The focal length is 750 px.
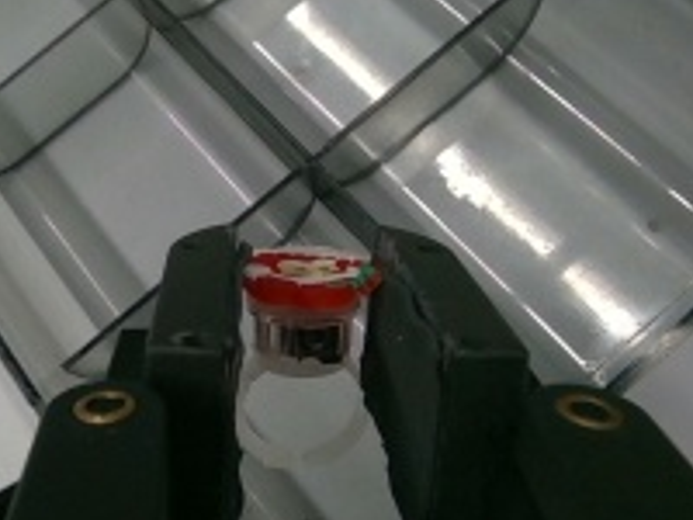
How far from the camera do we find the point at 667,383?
0.149 meters

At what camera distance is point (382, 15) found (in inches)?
6.80

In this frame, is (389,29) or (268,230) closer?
(268,230)

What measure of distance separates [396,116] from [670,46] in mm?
60

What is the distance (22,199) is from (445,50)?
0.099 meters

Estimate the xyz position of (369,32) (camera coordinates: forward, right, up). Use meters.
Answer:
(0.172, 0.005, 0.052)

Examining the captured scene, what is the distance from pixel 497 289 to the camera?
0.154 metres

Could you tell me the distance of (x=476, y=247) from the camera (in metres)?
0.157

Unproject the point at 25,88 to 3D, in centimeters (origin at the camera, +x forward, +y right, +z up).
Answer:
(15.3, -6.9, 3.7)

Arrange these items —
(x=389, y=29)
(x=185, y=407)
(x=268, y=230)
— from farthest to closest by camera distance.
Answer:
(x=389, y=29)
(x=268, y=230)
(x=185, y=407)

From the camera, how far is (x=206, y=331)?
67 mm

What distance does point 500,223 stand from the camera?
15.8 centimetres

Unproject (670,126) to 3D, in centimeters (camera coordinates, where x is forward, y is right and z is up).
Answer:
(16.0, 6.3, 2.7)

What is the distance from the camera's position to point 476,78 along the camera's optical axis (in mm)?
164

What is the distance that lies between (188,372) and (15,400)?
10.9 cm

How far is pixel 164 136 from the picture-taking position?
167 mm

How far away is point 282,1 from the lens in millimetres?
174

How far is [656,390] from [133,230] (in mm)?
108

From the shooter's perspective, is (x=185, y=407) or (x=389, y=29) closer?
(x=185, y=407)

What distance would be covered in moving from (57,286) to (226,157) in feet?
0.156

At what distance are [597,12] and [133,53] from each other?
10.2 centimetres

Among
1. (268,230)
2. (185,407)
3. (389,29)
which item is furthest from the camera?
(389,29)
